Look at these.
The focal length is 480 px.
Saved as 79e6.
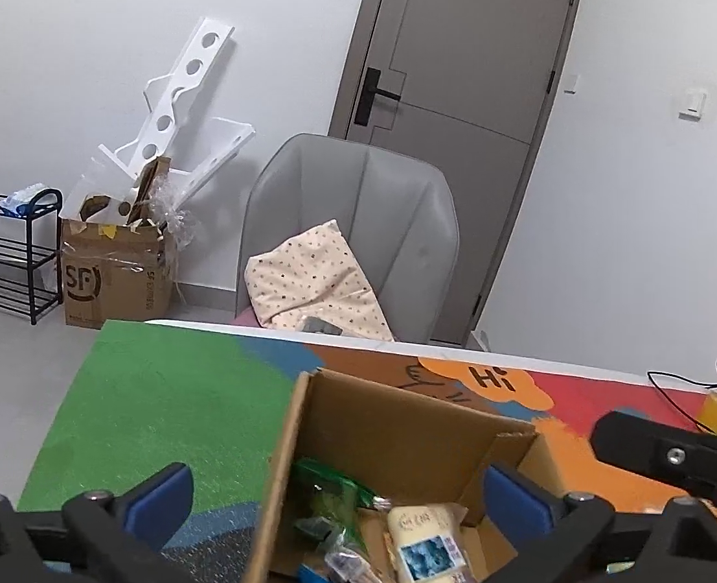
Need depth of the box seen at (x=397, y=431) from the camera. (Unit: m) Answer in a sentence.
The camera is 0.289 m from the box seen at (x=397, y=431).
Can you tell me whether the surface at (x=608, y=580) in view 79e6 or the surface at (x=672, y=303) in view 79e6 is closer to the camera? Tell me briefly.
Looks like the surface at (x=608, y=580) in view 79e6.
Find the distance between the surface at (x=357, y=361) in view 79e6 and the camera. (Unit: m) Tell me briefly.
Estimated at 0.516 m.
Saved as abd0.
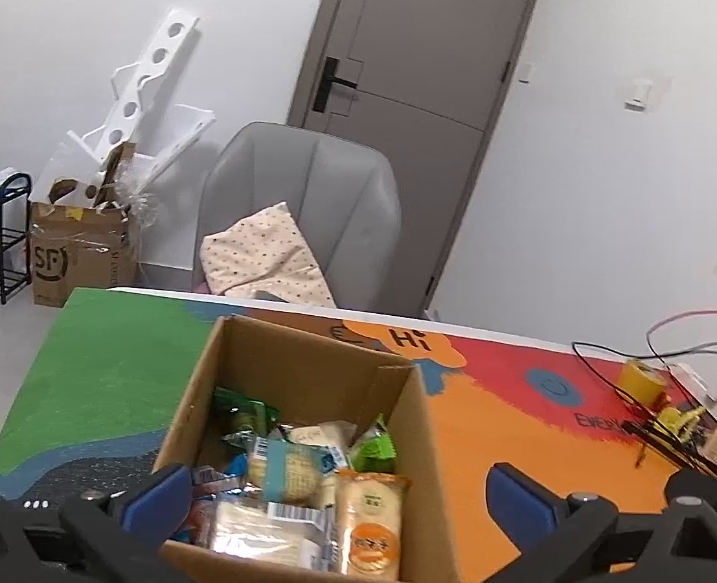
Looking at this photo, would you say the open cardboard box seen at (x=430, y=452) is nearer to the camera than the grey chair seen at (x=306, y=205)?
Yep
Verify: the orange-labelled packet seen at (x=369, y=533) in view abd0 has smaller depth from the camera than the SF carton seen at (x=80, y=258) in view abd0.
Yep
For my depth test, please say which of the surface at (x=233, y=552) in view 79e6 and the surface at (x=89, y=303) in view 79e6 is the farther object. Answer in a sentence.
That would be the surface at (x=89, y=303) in view 79e6.
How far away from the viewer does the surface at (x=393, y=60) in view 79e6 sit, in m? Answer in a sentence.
I'd say 1.775 m.
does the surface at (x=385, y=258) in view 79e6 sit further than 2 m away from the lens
Nope
